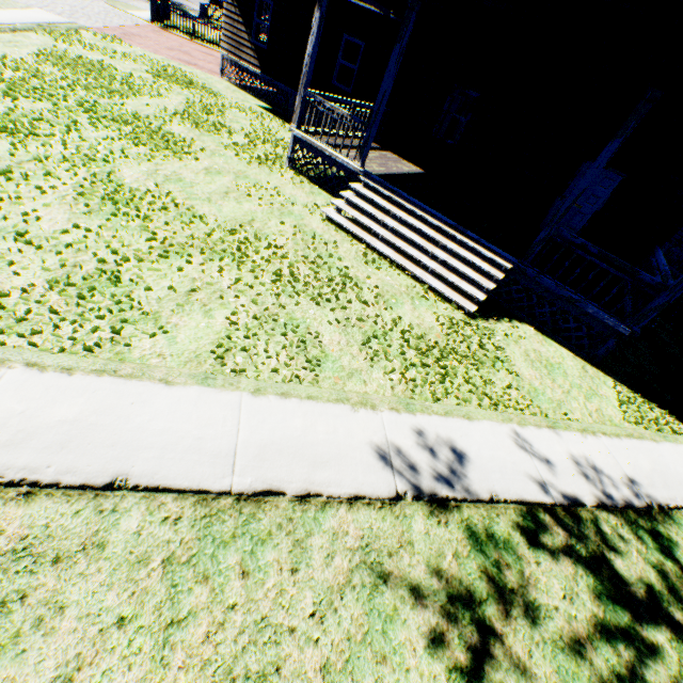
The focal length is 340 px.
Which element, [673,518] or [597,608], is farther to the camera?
[673,518]

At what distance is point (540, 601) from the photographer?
11.1 ft

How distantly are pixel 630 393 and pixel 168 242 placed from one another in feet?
31.8

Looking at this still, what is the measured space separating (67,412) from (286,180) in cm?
855

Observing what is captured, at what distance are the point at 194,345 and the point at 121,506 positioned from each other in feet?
6.80

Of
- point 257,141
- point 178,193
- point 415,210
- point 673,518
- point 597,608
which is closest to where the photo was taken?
point 597,608

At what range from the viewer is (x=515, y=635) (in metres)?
3.09

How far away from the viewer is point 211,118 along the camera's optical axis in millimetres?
11812

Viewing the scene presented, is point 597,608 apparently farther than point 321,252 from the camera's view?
No

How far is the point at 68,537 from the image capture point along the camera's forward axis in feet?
8.45

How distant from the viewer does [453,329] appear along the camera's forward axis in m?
6.86

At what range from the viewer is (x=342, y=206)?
8711 millimetres

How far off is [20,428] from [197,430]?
4.74 feet

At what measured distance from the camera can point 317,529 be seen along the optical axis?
3189 mm

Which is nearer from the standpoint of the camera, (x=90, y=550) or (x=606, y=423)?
(x=90, y=550)

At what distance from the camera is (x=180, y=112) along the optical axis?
11.2 metres

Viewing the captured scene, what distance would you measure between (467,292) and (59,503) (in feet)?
24.0

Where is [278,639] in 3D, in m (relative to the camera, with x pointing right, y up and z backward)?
(-0.47, -2.22, -2.54)

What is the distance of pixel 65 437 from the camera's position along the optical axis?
307cm

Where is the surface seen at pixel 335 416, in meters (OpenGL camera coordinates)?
(-0.07, -0.93, -4.21)

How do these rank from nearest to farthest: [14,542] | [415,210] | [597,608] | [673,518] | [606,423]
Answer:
[14,542] < [597,608] < [673,518] < [606,423] < [415,210]

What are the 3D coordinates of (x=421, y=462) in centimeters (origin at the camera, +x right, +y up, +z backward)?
(96, -147, -413)

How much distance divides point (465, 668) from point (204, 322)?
15.1 ft
